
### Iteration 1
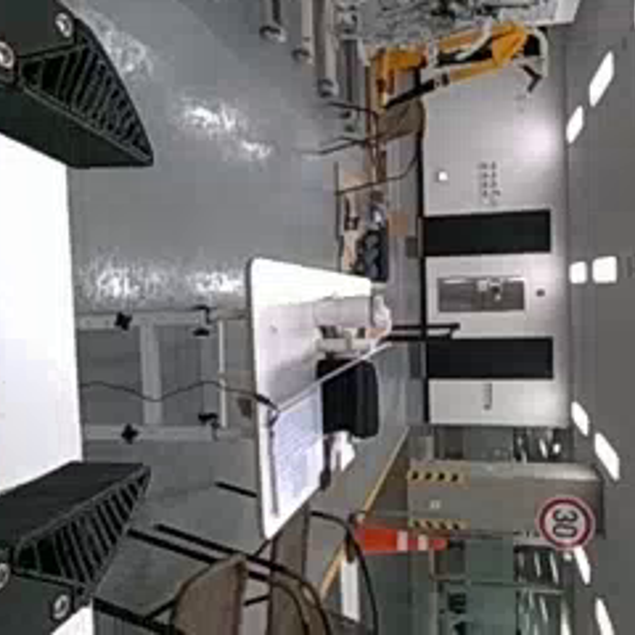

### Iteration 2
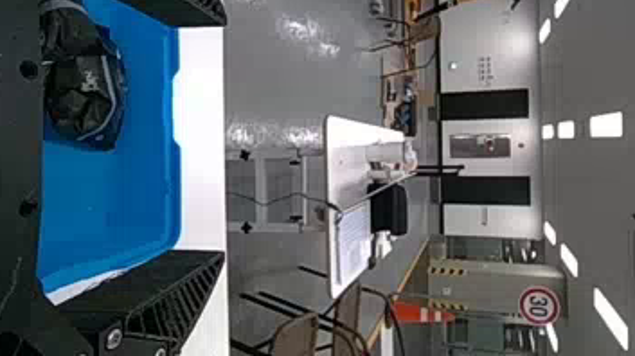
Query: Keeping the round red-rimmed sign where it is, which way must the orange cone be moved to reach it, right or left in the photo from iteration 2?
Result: right
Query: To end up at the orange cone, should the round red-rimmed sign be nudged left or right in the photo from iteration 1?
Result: left
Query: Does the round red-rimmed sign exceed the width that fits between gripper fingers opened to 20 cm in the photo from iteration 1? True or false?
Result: true
